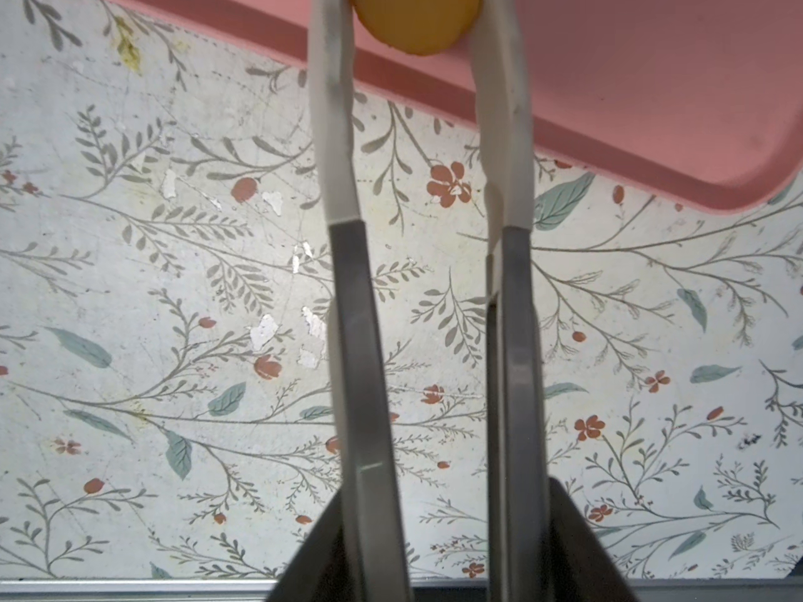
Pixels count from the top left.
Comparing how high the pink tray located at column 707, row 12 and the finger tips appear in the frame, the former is higher.
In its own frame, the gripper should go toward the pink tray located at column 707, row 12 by 9cm to the right and 10cm up.
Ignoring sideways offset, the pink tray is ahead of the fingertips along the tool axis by 12cm.
